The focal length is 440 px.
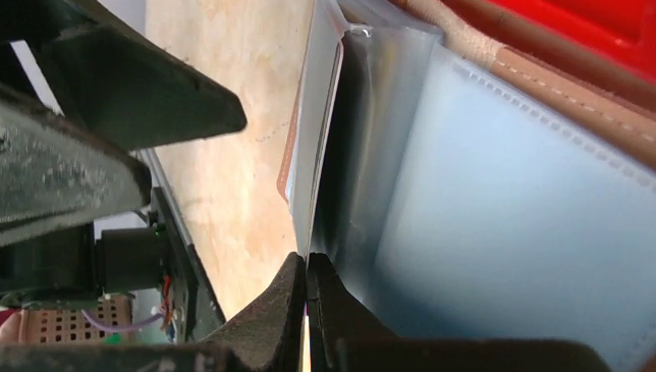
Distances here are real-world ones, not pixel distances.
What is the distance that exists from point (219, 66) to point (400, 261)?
22.6cm

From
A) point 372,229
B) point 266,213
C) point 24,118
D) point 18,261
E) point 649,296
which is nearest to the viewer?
point 649,296

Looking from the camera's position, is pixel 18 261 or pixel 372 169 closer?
pixel 372 169

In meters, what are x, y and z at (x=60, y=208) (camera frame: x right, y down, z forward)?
(-0.070, 0.006, 0.113)

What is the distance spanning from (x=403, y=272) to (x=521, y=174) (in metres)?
0.04

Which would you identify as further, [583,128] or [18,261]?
[18,261]

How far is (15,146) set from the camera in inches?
4.19

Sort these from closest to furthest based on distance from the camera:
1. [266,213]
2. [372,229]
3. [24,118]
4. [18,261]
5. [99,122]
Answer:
[24,118] → [372,229] → [99,122] → [266,213] → [18,261]

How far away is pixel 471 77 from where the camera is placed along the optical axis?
101 mm

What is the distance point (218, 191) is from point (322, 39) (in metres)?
0.20

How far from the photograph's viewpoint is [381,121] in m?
0.12

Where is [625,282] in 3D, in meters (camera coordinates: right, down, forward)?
(0.051, 0.016, 0.074)

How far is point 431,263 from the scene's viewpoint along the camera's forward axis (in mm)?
112

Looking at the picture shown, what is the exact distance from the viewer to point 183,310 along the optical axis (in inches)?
14.62

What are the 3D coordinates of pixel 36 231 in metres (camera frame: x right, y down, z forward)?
(-0.079, 0.012, 0.116)

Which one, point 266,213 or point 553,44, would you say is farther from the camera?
point 266,213

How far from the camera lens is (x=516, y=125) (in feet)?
0.30

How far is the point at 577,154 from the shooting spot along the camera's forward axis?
0.266 feet

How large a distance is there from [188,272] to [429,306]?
0.30 meters

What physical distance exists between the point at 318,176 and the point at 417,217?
30 millimetres

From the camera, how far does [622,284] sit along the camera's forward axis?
74 millimetres

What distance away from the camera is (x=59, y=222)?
115mm

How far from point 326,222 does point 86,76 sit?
0.11 m
